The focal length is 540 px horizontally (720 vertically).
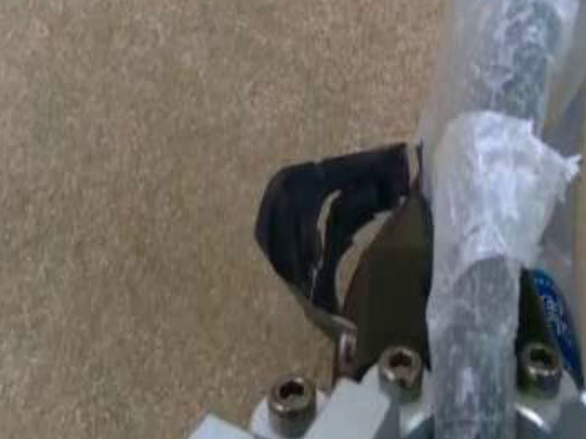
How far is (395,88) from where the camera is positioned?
1.510 ft

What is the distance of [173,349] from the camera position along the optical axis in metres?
0.36

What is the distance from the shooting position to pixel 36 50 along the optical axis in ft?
1.31

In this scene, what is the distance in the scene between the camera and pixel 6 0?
1.325ft

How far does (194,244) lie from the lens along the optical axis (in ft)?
1.25

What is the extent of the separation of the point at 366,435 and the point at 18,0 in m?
0.40

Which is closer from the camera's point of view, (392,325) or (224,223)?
(392,325)

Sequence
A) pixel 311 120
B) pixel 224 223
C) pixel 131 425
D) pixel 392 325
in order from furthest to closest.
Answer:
pixel 311 120 → pixel 224 223 → pixel 131 425 → pixel 392 325

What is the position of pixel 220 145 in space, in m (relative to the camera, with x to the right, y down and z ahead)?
(-0.051, -0.040, 0.408)

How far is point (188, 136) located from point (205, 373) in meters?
0.13

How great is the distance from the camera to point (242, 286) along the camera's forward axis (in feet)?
1.25

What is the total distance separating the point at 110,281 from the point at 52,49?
131mm

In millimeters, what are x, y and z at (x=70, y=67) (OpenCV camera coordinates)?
(-149, -78, 400)

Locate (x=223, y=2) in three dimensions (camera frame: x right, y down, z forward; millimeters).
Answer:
(-53, -128, 445)

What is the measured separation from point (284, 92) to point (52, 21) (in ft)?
0.53

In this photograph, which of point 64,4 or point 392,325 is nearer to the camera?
point 392,325

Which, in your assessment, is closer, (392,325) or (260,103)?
(392,325)

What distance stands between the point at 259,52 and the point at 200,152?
0.08 m

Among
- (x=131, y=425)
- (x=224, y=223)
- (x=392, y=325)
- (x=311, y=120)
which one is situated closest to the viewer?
(x=392, y=325)

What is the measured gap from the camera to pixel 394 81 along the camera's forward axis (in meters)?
0.46

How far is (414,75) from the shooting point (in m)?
0.47

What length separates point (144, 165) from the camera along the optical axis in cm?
39.1

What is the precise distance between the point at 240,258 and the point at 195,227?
34 mm
